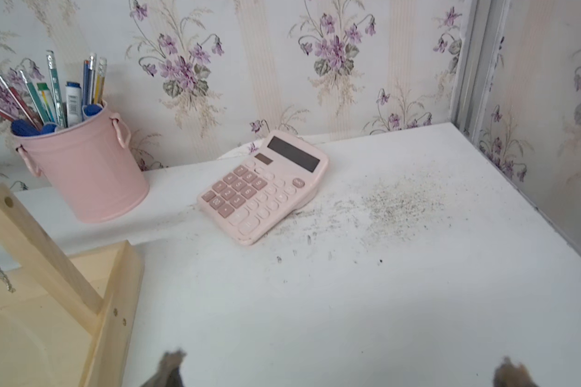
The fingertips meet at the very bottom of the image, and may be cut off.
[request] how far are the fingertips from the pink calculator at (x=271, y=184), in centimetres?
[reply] 31.1 cm
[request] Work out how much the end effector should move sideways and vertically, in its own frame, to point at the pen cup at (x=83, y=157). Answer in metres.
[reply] left: 0.281 m, down: 0.025 m
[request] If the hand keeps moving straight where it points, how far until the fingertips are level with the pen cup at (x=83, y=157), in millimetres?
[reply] 269 mm
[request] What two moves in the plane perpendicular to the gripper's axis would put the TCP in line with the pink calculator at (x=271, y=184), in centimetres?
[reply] left: 7.8 cm, down: 6.7 cm
